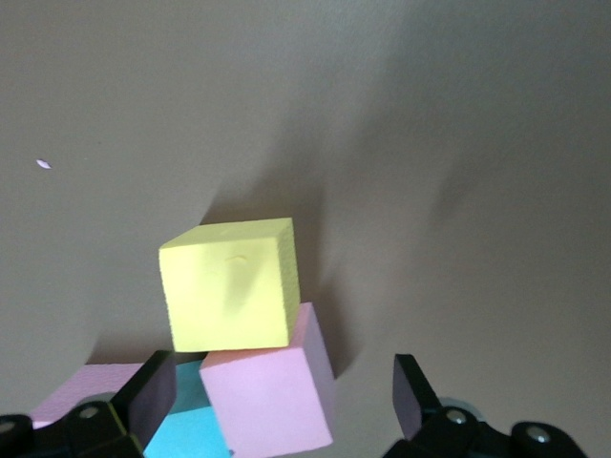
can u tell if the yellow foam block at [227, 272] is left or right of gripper Left
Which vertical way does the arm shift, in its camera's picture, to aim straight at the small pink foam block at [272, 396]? Down
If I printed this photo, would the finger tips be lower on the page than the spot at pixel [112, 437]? No
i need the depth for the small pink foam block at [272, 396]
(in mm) 200 millimeters
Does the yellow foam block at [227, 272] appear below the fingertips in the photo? No
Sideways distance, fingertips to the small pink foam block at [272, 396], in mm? Left: 9 millimeters
